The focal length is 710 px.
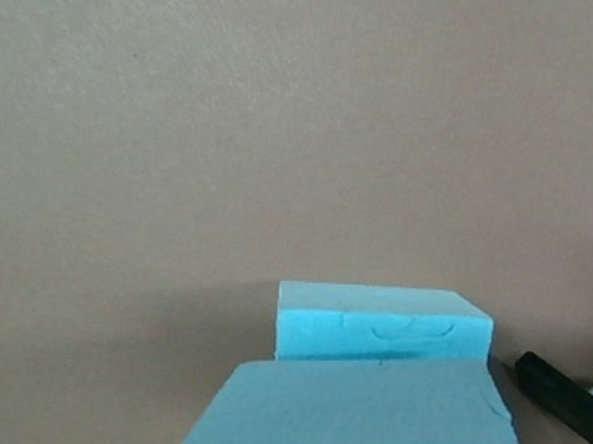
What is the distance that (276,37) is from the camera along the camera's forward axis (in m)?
0.244

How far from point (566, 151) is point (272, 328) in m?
0.123

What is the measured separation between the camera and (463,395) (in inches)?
5.75

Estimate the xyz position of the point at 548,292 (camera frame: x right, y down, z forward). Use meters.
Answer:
(0.092, 0.026, 0.247)

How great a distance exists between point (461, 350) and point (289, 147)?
95 millimetres

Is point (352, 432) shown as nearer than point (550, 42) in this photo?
Yes

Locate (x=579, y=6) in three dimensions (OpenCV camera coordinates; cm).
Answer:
(10.0, -7.6, 24.1)

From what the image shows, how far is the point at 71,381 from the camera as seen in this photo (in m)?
0.251

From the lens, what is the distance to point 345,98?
0.802ft

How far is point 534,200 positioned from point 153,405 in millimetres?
153

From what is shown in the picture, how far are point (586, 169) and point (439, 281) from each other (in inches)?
2.65

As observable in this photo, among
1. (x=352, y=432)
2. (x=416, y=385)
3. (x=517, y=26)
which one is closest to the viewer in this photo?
(x=352, y=432)

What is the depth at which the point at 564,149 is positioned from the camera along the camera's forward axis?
9.61 inches

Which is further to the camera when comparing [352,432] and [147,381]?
[147,381]

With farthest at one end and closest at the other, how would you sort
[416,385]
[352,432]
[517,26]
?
[517,26]
[416,385]
[352,432]

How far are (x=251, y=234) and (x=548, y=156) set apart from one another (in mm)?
109

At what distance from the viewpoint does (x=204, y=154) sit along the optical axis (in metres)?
0.247

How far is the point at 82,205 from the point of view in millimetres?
248

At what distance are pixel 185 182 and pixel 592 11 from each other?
0.154 meters

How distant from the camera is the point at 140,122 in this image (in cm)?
24.6

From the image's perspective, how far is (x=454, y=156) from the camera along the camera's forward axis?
0.245 metres

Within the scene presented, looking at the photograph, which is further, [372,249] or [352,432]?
[372,249]

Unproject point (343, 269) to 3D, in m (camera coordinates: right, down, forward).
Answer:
(0.017, 0.017, 0.248)
